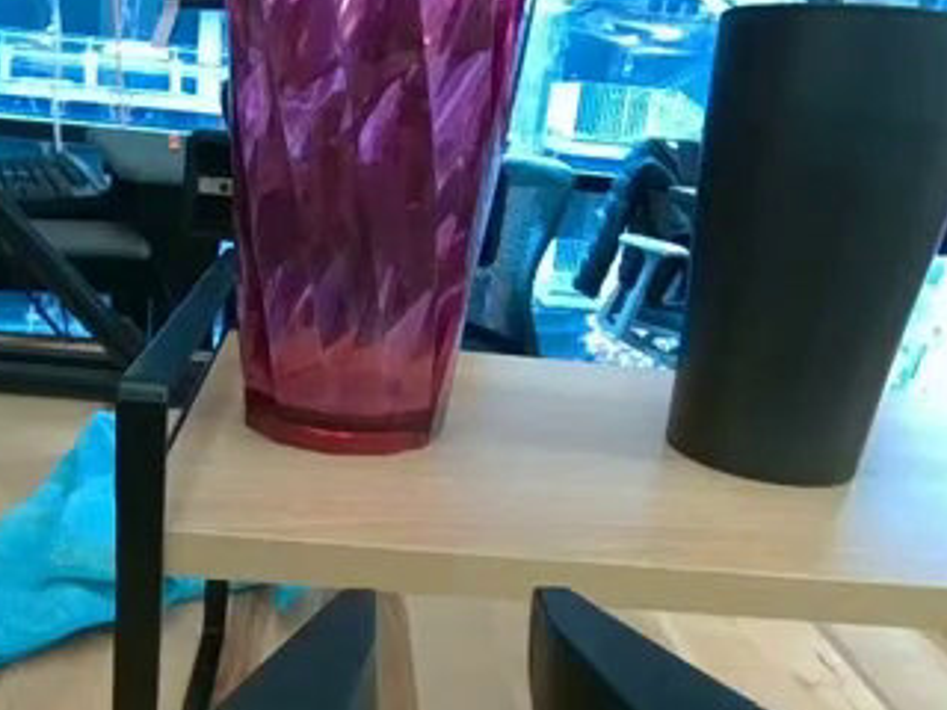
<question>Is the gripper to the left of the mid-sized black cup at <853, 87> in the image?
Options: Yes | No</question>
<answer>Yes</answer>
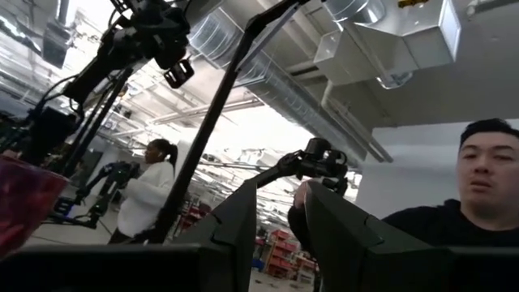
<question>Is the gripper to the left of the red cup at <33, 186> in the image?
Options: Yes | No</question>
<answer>No</answer>
